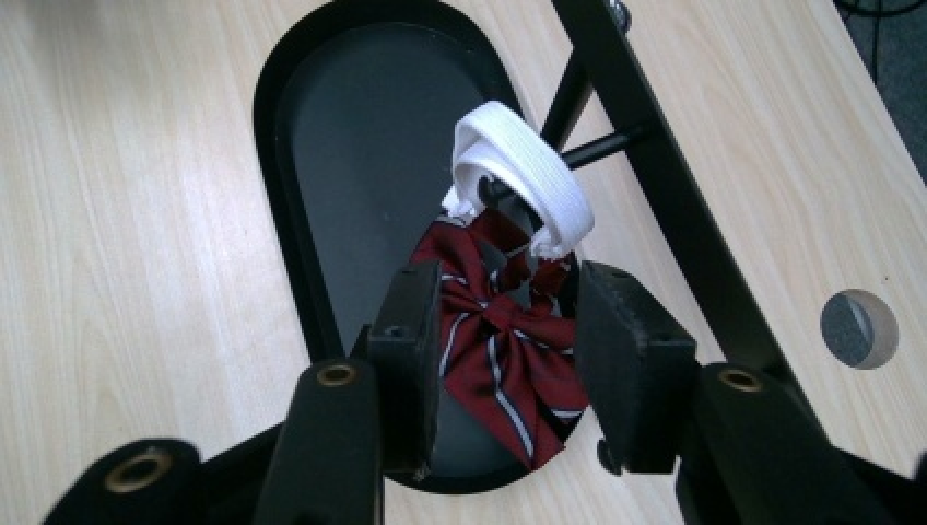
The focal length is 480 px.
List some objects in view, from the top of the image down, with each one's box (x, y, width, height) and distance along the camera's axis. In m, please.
1. black oval tray: [254, 0, 271, 492]; 0.308 m
2. dark red bow tie: [411, 210, 177, 260]; 0.251 m

